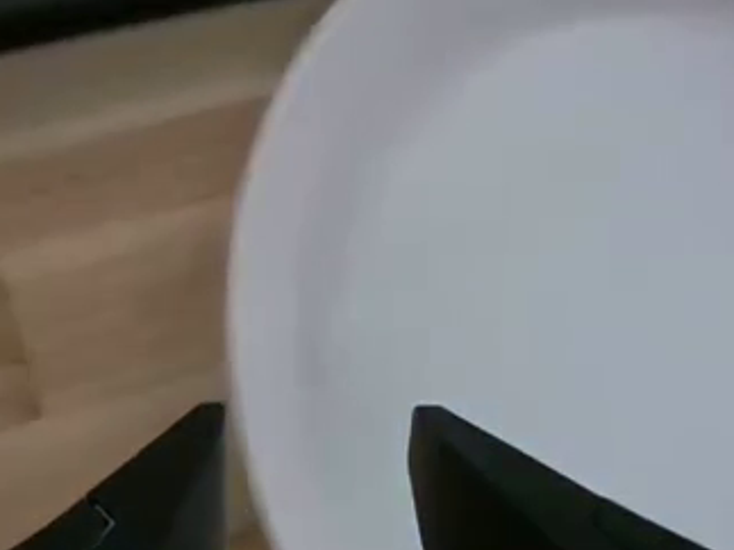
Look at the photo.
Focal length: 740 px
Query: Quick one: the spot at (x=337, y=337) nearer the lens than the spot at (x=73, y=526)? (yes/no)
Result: No
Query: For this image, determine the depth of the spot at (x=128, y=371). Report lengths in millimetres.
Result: It's 184 mm away.
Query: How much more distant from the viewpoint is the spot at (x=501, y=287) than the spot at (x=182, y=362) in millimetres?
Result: 33 mm more distance.
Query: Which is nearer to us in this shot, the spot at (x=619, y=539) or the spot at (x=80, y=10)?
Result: The spot at (x=619, y=539), by the look of it.
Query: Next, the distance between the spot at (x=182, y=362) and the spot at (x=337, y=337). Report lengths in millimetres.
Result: About 43 mm apart.
